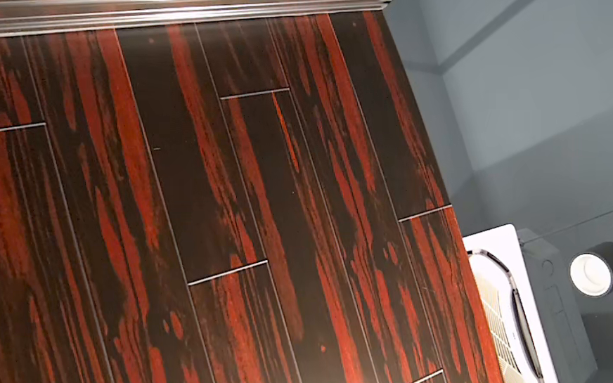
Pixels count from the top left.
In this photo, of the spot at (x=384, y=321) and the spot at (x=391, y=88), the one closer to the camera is the spot at (x=384, y=321).
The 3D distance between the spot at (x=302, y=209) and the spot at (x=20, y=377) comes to 39.9 cm.
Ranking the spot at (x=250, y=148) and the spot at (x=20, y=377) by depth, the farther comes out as the spot at (x=250, y=148).
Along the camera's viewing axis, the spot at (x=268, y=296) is 63.5 cm out.
